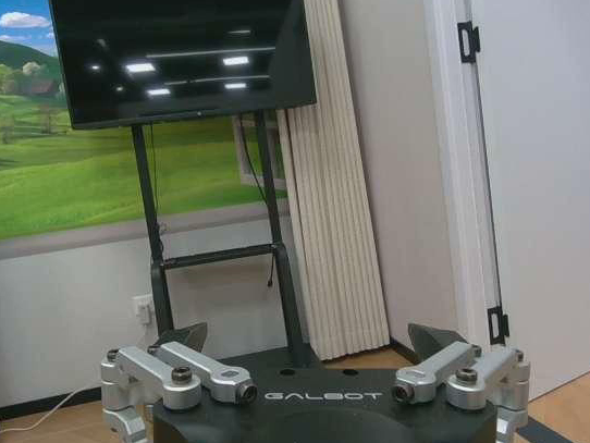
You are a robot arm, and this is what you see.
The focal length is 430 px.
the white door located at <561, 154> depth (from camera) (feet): 4.9
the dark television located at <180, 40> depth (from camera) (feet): 5.4
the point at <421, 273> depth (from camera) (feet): 5.5
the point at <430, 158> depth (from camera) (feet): 4.9
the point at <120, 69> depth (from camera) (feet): 5.3
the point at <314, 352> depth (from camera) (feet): 6.2
